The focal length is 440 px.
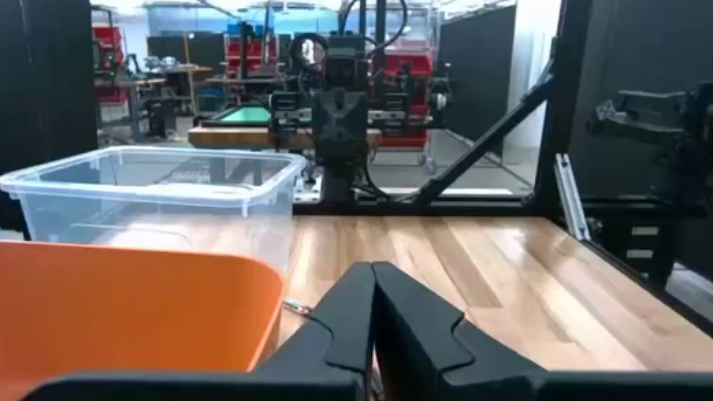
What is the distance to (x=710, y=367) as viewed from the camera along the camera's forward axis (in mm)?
401

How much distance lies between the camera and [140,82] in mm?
4807

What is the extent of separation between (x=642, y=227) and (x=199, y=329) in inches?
30.98

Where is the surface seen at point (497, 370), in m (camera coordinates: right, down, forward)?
(0.018, 0.022, 0.059)

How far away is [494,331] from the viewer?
17.61 inches

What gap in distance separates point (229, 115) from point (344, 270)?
1.760 meters

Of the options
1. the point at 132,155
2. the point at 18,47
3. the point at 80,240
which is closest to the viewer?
the point at 80,240

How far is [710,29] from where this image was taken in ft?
6.299

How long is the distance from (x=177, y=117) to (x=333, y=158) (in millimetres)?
4821

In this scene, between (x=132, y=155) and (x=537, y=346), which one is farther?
(x=132, y=155)

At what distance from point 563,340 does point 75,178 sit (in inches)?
22.27

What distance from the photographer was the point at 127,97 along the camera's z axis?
15.927 ft

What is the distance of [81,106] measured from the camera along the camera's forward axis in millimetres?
2706

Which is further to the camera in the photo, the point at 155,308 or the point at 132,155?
the point at 132,155

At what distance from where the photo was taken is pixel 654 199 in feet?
2.758

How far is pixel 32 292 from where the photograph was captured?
12.17 inches

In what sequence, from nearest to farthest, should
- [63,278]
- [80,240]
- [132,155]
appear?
[63,278] → [80,240] → [132,155]

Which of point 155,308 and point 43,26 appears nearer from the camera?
point 155,308

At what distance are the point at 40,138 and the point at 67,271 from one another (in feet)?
8.468

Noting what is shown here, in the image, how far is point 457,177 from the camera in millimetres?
773

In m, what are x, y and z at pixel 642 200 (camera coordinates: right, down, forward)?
(0.527, 0.000, 0.837)

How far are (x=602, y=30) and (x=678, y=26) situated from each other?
17.32 inches

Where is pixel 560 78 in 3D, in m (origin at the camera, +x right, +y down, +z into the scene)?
(0.326, -0.195, 0.727)
